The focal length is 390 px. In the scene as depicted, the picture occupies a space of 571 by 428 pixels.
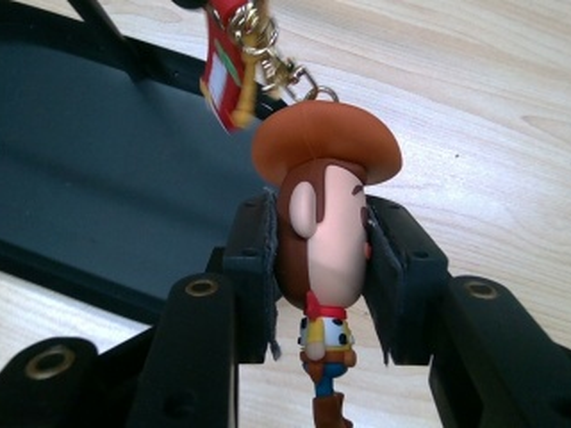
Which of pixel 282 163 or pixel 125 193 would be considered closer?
pixel 282 163

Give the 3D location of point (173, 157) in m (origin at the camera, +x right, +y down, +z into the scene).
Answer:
(-0.073, -0.037, 0.254)

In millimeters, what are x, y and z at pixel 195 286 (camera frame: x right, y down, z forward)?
(-17, 14, 74)

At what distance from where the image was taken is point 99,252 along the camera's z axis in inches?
9.77

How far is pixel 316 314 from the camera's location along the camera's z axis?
0.280 feet

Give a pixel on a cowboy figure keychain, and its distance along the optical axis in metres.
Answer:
(323,232), 0.089 metres

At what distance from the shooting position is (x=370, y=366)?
0.239 m

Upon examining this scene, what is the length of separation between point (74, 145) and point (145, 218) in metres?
0.069

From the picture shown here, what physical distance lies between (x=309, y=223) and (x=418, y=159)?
0.617 ft

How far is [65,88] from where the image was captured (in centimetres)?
25.9

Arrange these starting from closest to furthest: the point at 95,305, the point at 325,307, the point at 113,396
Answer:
the point at 113,396 < the point at 325,307 < the point at 95,305

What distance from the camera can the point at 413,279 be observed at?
7.4cm

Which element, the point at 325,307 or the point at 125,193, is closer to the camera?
the point at 325,307

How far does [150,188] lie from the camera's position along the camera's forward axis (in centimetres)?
25.2

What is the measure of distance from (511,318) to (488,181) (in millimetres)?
214

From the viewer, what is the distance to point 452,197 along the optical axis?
25.1cm

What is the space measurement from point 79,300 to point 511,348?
253mm

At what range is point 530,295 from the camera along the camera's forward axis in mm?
244
